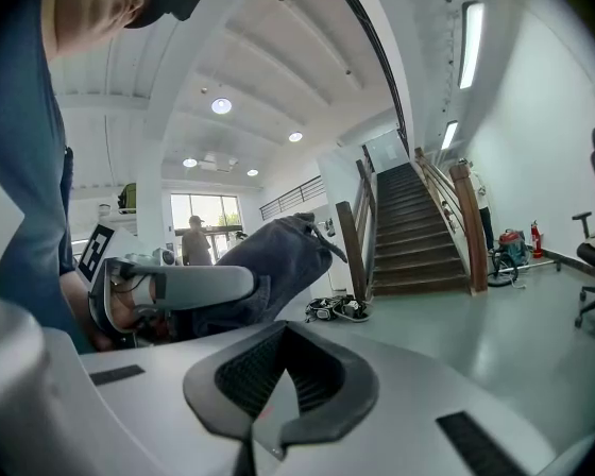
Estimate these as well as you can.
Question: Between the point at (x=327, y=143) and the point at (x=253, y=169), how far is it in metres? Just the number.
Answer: 3.60

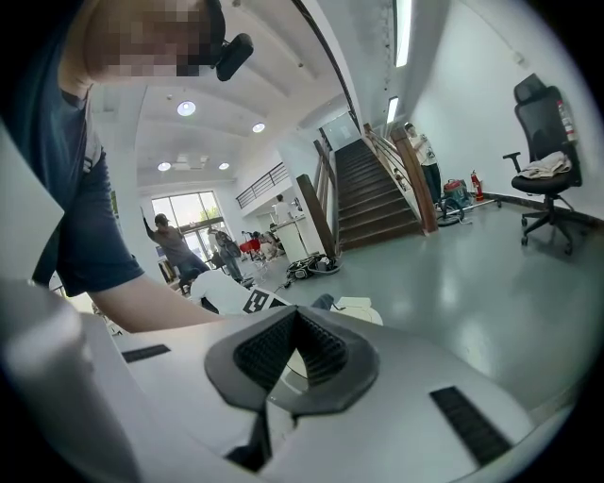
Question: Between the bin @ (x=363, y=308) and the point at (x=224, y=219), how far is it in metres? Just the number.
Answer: 8.62

